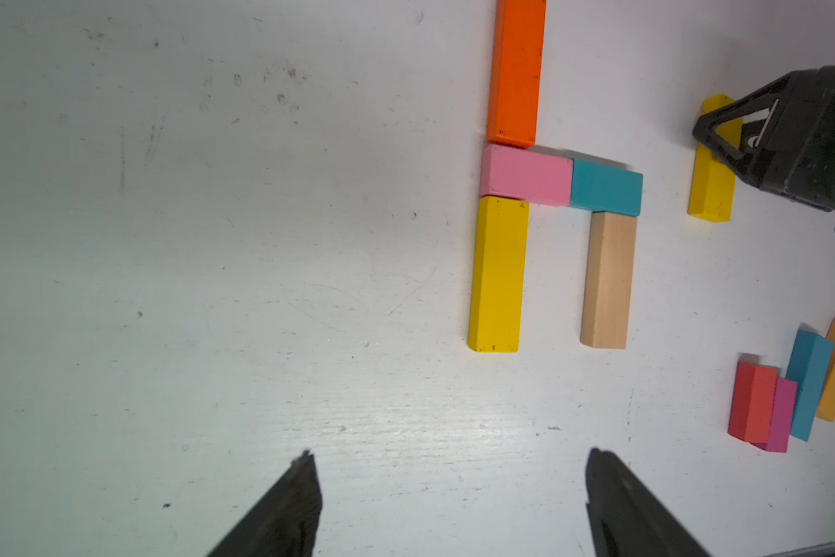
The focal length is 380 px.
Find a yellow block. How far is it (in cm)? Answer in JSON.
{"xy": [501, 214], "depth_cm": 23.0}
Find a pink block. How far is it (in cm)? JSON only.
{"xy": [519, 174], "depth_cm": 23.3}
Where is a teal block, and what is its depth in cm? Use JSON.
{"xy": [606, 188], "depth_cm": 25.5}
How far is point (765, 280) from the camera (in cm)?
33.2
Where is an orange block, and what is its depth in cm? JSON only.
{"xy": [519, 11], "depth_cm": 23.2}
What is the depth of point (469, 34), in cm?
23.5
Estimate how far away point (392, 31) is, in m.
0.219
